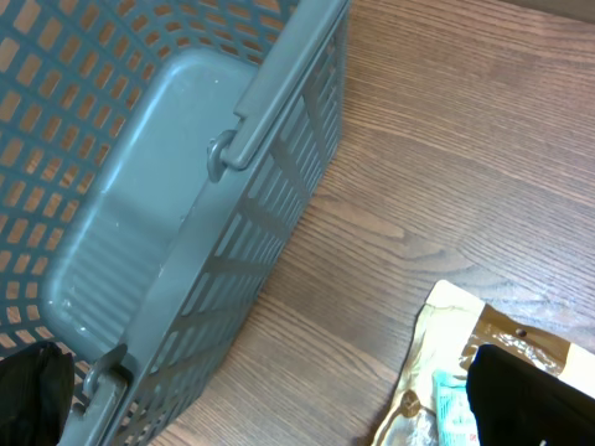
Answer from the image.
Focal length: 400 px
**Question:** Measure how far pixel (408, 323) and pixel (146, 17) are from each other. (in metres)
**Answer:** 0.394 m

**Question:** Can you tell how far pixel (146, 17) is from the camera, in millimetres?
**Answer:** 389 mm

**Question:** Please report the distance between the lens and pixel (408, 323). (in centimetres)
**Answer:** 38.7 cm

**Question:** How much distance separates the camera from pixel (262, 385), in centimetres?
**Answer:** 40.2 cm

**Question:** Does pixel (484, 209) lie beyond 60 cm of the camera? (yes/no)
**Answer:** no

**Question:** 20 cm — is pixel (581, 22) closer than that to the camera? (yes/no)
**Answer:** no

